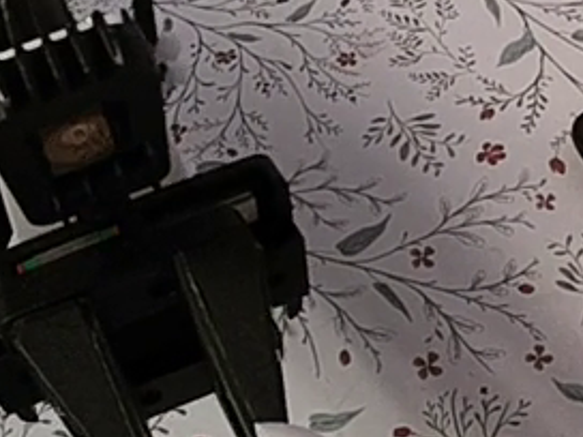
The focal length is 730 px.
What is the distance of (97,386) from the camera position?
16.3cm

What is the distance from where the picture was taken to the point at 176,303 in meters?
0.192

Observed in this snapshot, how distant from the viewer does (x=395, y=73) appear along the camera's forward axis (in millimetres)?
467

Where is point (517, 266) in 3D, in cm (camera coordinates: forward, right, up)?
(36.5, 11.7, -2.4)

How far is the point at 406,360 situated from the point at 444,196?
0.101 metres

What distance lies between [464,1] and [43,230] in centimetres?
39.1

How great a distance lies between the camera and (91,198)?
0.156m

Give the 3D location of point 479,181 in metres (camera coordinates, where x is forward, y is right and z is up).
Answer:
(0.403, 0.106, 0.022)

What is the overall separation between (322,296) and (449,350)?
7.4 centimetres

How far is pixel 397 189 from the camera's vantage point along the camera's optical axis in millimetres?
412

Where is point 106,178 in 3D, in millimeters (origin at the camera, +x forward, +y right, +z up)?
(151, -39, 9)

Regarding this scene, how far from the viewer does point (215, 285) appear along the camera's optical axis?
178 mm

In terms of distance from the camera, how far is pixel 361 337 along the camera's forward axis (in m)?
0.364

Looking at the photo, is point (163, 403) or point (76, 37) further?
point (163, 403)

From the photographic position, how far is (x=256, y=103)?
0.481 metres

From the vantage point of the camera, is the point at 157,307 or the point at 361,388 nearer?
the point at 157,307

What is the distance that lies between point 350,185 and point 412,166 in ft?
0.124

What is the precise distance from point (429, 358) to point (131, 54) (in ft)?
0.859

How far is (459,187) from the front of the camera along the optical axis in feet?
1.321

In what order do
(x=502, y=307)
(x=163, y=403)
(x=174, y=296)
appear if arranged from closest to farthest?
(x=174, y=296) < (x=163, y=403) < (x=502, y=307)

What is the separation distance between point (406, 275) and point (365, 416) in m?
0.080

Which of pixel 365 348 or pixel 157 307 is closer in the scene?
pixel 157 307

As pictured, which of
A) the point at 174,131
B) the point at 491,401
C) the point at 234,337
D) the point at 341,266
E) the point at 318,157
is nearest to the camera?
the point at 234,337
